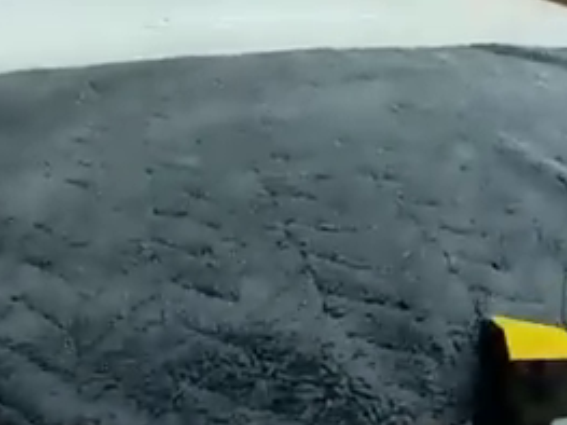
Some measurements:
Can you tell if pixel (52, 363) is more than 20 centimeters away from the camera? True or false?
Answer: False.
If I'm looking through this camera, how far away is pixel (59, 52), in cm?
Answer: About 36.2 centimeters.
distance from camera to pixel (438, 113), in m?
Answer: About 0.264 meters.
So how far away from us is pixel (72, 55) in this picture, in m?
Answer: About 0.352 meters.
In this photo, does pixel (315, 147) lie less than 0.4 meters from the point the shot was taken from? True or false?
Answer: True.
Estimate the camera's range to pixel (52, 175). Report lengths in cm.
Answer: About 18.1 centimeters.
